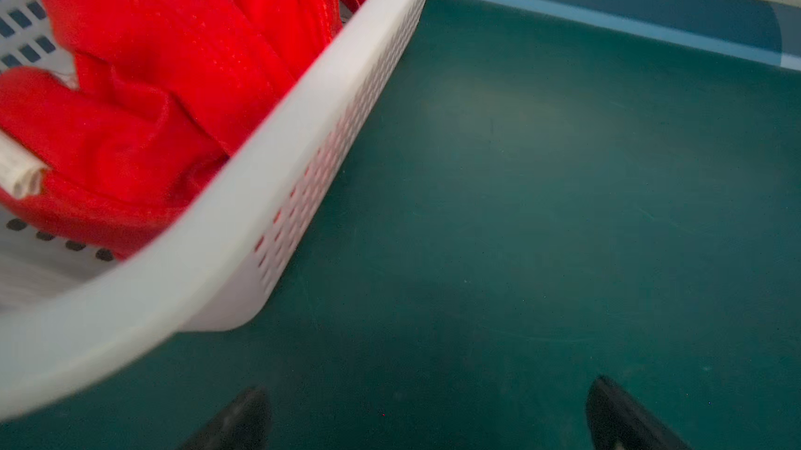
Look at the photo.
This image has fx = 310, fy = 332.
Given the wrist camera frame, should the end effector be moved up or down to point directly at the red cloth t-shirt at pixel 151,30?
up
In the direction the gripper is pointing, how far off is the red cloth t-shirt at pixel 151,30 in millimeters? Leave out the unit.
70
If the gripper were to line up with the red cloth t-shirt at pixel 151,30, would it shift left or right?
left
